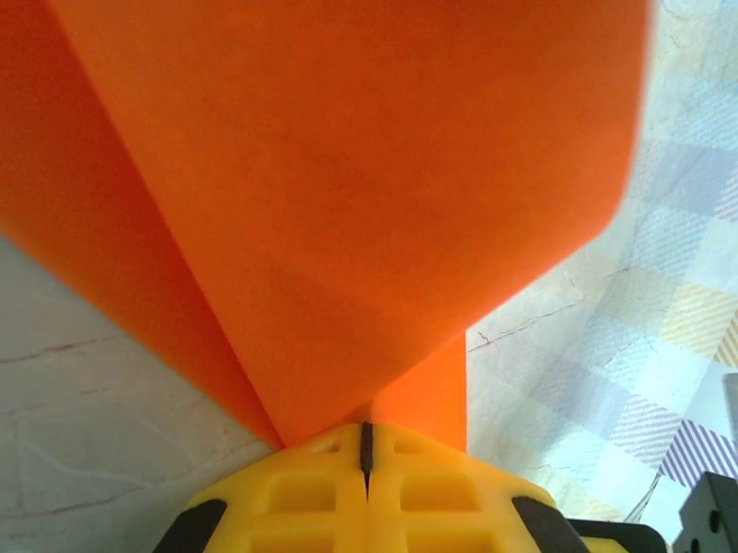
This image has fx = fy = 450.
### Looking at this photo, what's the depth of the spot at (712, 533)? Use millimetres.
approx. 136 mm

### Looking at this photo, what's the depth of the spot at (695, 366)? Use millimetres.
approx. 452 mm

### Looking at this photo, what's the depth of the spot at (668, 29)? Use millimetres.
approx. 126 mm

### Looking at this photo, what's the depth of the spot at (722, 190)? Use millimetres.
approx. 247 mm

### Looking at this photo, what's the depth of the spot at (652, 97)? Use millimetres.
approx. 136 mm

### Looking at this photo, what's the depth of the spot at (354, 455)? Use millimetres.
approx. 76 mm

